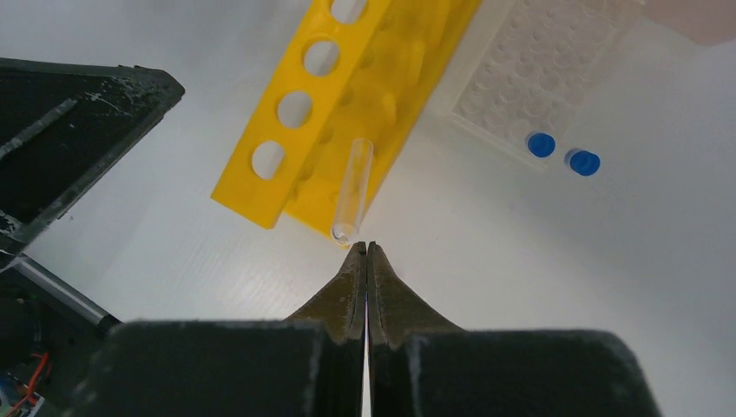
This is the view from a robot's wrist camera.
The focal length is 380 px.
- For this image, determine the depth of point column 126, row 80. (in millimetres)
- 145 millimeters.
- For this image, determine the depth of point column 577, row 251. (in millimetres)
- 283 millimeters.
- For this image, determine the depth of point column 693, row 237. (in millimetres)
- 276 millimeters.
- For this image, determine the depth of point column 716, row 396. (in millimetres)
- 279 millimeters.
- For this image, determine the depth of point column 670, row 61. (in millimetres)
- 272 millimeters.
